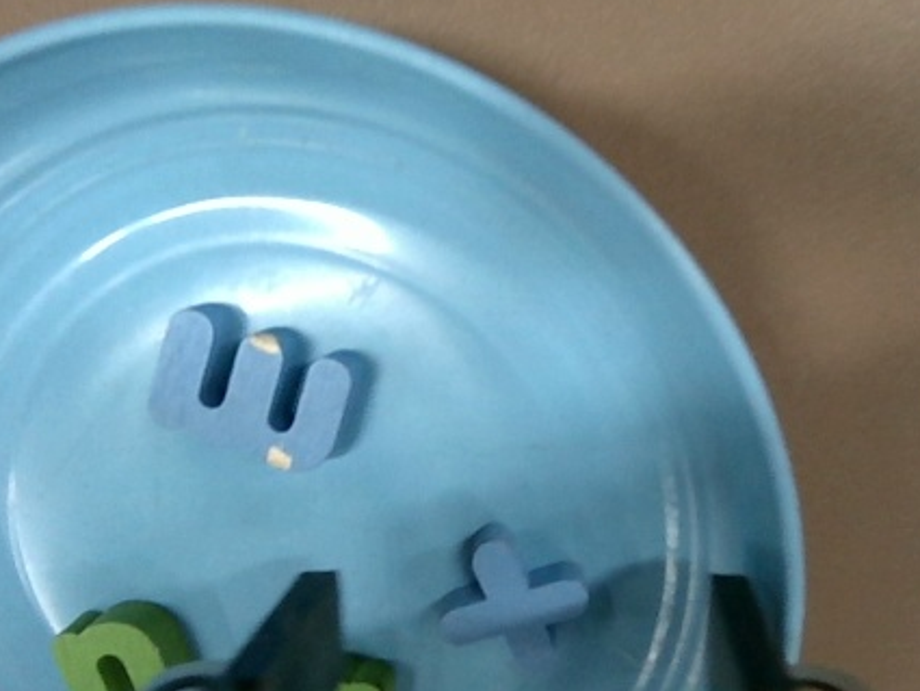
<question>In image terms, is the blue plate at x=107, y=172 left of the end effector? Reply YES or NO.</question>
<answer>YES.</answer>
